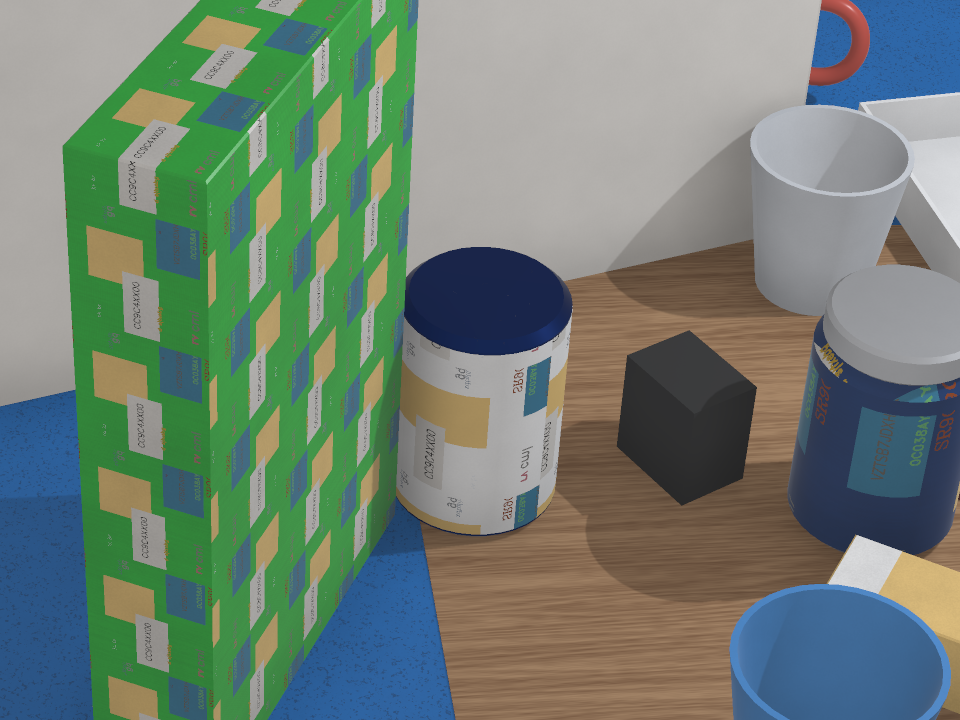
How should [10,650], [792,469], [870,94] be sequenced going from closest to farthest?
[10,650], [792,469], [870,94]

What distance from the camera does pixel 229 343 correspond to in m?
0.887

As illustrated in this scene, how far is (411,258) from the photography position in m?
1.241

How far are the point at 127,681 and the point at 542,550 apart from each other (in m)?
0.224

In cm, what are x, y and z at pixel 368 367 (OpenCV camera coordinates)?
(-4.5, 0.3, 105.0)

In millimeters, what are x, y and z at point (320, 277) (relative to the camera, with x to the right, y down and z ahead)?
(-59, -31, 961)

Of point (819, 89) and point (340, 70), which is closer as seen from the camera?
point (340, 70)

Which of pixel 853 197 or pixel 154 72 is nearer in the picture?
pixel 154 72

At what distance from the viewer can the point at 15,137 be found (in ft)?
3.633

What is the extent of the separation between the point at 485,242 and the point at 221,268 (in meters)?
0.405

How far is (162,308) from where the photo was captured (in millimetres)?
866

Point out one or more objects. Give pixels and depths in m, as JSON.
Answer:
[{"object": "cup", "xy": [819, 222], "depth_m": 1.235}, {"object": "block", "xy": [685, 417], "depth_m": 1.137}]

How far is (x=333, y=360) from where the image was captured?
1003 mm

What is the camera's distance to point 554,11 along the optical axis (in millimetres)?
1187

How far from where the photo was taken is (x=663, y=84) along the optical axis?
1.241 metres

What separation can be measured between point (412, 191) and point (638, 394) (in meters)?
0.150

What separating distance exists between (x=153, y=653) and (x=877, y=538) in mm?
336

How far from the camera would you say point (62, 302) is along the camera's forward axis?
117.1 cm
